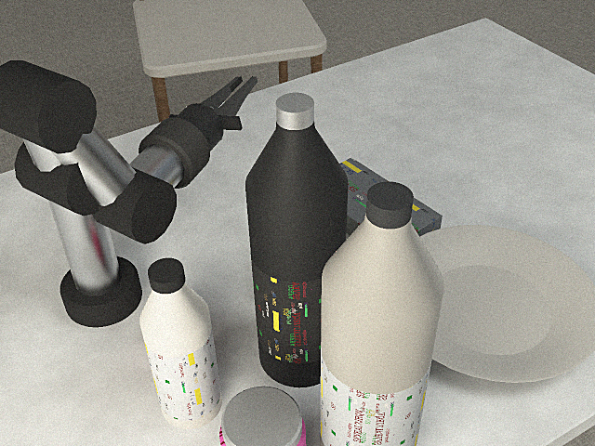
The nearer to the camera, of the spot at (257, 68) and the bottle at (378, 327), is the bottle at (378, 327).
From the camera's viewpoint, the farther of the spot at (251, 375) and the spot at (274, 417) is the spot at (251, 375).
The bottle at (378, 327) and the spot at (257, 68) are 84 inches apart.
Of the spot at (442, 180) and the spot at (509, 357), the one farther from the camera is the spot at (442, 180).
